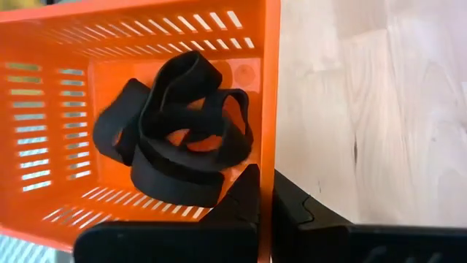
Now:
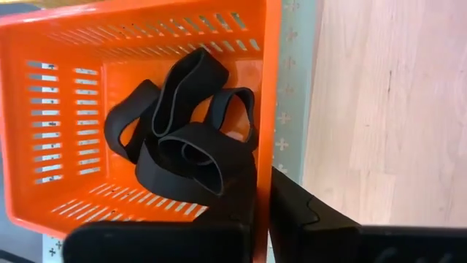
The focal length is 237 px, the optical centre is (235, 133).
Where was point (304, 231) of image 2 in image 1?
on the gripper
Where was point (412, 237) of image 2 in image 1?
on the gripper
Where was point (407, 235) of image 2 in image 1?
on the gripper
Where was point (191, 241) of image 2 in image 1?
on the gripper
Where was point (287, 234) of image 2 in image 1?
on the gripper
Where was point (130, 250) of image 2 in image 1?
on the gripper
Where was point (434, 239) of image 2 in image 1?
on the gripper
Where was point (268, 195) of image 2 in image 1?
on the gripper
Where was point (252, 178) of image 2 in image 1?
on the gripper
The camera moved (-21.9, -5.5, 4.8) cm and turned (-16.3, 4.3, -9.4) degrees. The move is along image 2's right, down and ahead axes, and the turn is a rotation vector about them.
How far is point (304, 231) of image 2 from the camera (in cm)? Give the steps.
Match in image 1: it moves with the camera, so can't triangulate
Depth by eye ≈ 5.8 cm
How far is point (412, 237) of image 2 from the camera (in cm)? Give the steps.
Match in image 1: it moves with the camera, so can't triangulate
Depth by eye ≈ 3.5 cm
